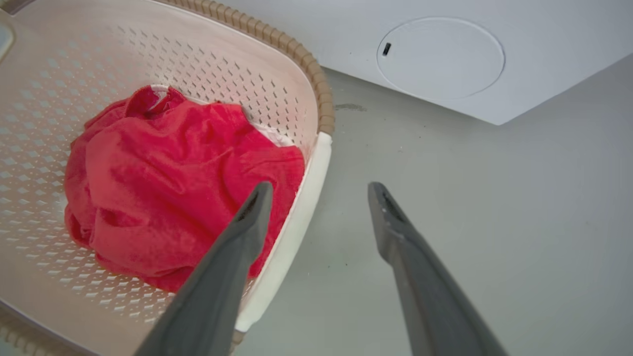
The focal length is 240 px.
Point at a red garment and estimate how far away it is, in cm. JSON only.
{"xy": [170, 162], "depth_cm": 26.3}
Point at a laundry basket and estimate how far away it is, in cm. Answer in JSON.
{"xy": [89, 48], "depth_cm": 26.5}
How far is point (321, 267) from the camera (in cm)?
29.8
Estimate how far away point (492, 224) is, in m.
0.316
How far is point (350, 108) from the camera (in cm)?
35.6
